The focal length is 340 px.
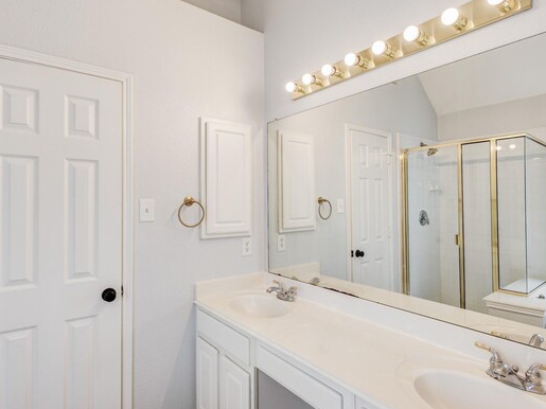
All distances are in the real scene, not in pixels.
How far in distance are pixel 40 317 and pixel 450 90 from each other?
78.8 inches

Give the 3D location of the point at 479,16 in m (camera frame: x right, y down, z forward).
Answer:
(0.75, -0.68, 1.24)

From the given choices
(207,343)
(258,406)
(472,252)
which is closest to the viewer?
(472,252)

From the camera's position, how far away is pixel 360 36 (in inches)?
65.4

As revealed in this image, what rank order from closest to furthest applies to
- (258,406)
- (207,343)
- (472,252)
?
1. (472,252)
2. (258,406)
3. (207,343)

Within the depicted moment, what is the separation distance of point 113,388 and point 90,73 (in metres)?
1.57

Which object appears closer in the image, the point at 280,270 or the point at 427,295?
the point at 427,295

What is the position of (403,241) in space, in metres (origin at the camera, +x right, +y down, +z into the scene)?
(0.59, 0.16, 1.54)

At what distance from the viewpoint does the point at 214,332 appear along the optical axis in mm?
1804

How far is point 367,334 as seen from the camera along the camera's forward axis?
1.50 meters

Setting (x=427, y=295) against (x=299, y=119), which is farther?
(x=299, y=119)

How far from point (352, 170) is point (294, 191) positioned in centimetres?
46

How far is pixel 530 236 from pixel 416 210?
0.42m

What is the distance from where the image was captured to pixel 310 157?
201 cm

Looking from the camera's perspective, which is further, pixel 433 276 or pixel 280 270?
pixel 280 270

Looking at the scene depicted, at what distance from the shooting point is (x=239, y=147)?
2.16 metres

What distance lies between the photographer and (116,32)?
1723 millimetres

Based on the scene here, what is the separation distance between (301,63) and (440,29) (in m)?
0.83

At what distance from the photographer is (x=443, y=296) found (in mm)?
1367

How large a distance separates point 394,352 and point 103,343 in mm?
1361

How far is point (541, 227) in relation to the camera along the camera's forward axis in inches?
44.3

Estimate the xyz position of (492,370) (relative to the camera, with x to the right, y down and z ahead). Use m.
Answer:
(0.71, 0.54, 1.12)

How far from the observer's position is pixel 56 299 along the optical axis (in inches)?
61.0
